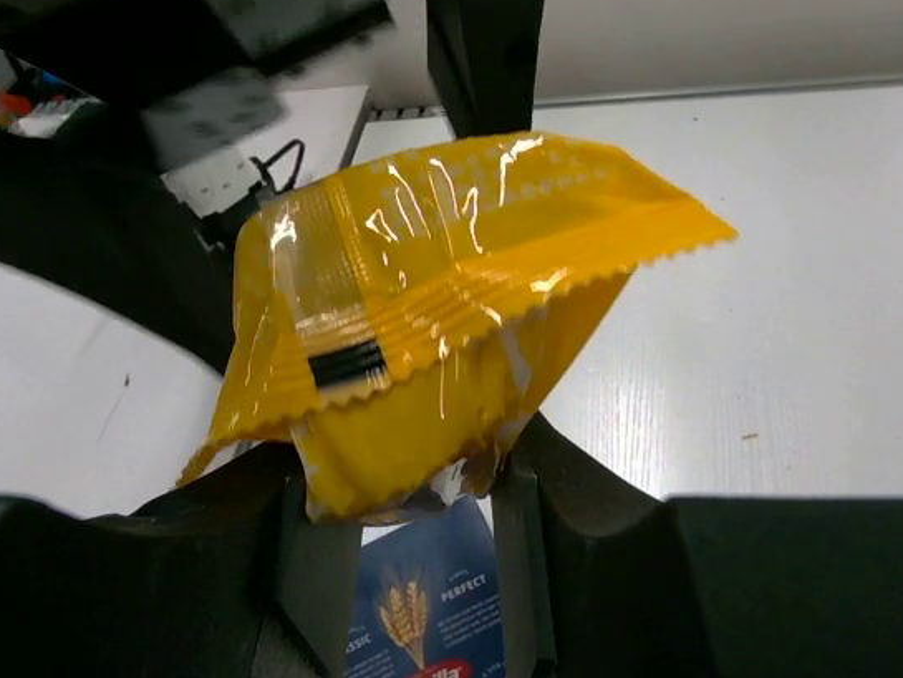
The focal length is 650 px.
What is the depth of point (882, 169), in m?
0.618
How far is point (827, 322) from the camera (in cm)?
53.9
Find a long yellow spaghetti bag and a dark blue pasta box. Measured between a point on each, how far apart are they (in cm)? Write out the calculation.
Long yellow spaghetti bag: at (420, 290), depth ≈ 9.2 cm
Dark blue pasta box: at (424, 634), depth ≈ 39.3 cm
Gap across the image ≈ 20.4 cm
Depth gap = 39.3 - 9.2 = 30.1 cm
Distance = √(gap across the image² + depth gap²) = √(20.4² + 30.1²) = 36.4 cm
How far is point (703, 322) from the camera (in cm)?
56.3
